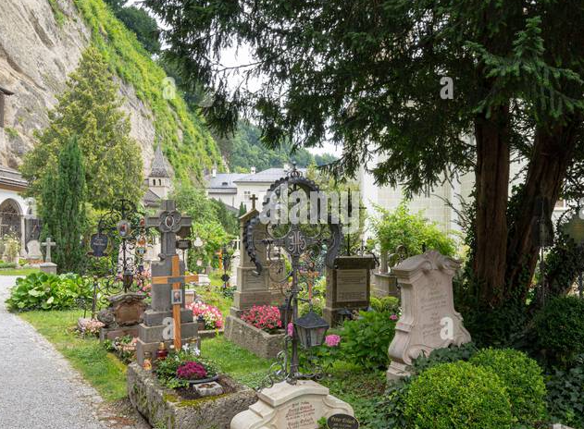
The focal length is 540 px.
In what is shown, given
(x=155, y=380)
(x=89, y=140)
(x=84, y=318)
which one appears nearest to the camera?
(x=155, y=380)

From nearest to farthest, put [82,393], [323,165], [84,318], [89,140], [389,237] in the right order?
1. [82,393]
2. [323,165]
3. [84,318]
4. [389,237]
5. [89,140]

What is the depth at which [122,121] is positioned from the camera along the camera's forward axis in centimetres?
3894

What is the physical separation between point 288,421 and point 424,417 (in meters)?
1.22

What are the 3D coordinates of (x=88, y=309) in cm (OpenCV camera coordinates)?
(-503, 239, 1355)

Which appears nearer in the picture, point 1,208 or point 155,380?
point 155,380

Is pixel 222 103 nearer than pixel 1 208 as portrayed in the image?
Yes

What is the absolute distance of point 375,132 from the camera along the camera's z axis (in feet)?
21.5

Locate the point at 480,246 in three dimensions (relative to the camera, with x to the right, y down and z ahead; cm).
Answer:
(275, 48, 781)

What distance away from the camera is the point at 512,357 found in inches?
211

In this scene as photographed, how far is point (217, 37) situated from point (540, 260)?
541 cm

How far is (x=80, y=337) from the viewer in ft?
34.9

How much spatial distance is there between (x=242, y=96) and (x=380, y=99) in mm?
2193

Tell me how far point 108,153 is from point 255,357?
82.7ft

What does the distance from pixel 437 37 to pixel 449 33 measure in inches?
21.1

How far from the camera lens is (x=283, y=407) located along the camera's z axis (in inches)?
179

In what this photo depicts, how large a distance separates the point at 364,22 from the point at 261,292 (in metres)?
7.37

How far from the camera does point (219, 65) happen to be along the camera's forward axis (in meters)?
7.21

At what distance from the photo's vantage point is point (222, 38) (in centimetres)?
688

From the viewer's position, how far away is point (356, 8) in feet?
17.1

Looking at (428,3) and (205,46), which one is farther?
(205,46)

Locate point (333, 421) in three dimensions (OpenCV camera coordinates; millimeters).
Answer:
(367, 1810, 4614)

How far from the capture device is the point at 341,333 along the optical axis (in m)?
8.86
